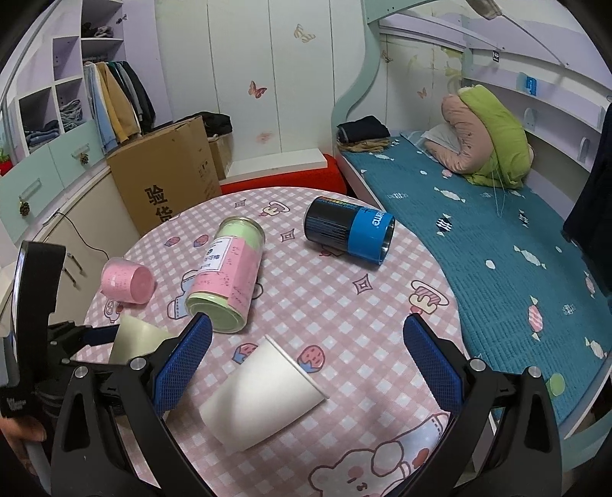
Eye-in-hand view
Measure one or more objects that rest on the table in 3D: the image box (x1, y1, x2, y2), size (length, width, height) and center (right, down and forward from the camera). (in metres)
white paper cup: [199, 335, 329, 451], [0.086, 0.056, 0.069], [-0.036, 0.126, 0.153] m

